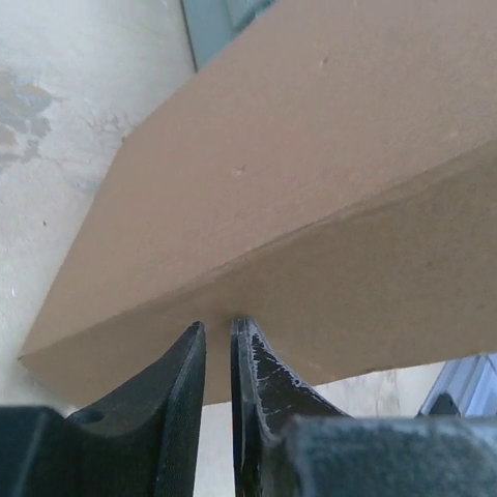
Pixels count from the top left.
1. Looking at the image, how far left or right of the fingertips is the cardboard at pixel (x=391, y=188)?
42 mm right.
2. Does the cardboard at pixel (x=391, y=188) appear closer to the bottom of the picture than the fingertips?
No.
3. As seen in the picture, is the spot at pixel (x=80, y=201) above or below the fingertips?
Above.
